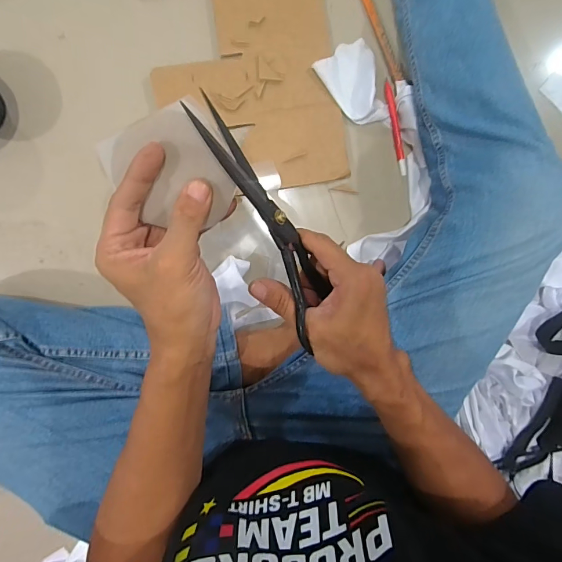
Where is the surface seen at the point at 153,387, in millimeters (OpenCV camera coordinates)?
(-95, 80, 295)

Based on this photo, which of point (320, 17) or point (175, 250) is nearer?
point (175, 250)

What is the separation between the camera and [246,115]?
504 mm

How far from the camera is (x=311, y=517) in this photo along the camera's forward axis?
33.7cm

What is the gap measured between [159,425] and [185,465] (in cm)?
5.2

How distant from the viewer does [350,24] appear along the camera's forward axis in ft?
1.665

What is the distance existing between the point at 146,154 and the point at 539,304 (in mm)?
589

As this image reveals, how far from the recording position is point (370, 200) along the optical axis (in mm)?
533

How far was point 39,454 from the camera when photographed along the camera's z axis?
0.420 m

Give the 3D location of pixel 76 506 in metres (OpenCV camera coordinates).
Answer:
(-0.213, 0.235, 0.421)

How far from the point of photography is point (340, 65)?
20.12 inches

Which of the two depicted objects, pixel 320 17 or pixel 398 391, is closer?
pixel 398 391

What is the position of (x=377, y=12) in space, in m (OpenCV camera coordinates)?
(0.135, -0.377, 0.503)

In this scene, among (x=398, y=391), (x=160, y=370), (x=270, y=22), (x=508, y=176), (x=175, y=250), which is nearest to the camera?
(x=175, y=250)

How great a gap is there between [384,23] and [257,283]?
44.9 cm

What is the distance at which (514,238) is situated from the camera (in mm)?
390

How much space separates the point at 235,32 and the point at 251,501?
0.552 meters

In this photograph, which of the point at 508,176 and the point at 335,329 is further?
the point at 508,176

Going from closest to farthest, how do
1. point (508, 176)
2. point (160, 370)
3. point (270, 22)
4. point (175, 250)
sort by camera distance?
point (175, 250)
point (160, 370)
point (508, 176)
point (270, 22)

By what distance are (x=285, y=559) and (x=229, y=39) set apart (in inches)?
22.75

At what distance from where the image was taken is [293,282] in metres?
0.299

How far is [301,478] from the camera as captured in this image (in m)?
0.364

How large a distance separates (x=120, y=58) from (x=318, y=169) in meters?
0.300
